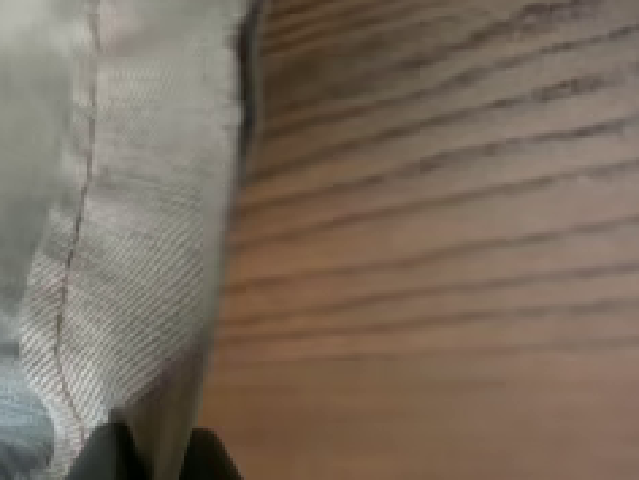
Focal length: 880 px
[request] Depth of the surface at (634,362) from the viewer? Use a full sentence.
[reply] From the viewpoint of this photo, the surface at (634,362) is 7.3 inches away.
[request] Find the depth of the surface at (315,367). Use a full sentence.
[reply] From where the picture was taken, the surface at (315,367) is about 8.7 inches away.
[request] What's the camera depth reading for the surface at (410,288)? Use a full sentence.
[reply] Seen from the camera, the surface at (410,288) lies at a depth of 7.5 inches.
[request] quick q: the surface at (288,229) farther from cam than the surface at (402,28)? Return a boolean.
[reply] true
